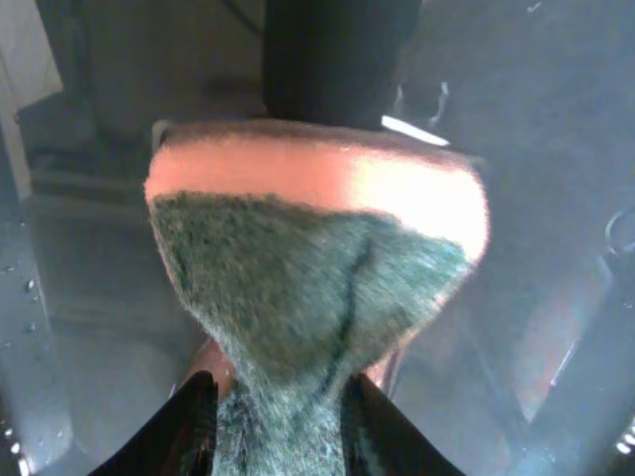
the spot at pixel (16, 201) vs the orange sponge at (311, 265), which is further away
The spot at pixel (16, 201).

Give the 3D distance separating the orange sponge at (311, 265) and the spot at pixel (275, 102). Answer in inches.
1.1 inches.

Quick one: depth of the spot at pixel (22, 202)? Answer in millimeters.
88 millimeters.

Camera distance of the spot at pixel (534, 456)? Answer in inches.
4.9 inches.

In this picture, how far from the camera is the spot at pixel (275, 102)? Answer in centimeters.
7.4 centimeters.

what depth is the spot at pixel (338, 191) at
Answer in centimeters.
6.5 centimeters.

